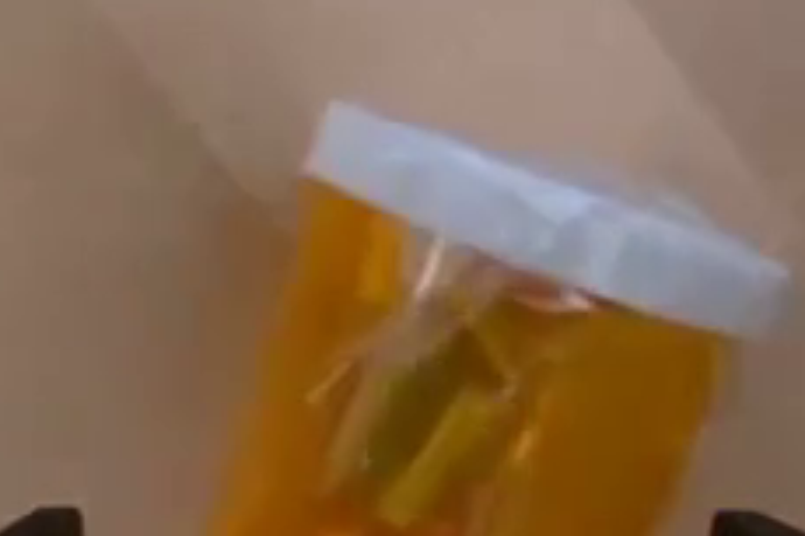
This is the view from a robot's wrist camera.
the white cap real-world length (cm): 4.1
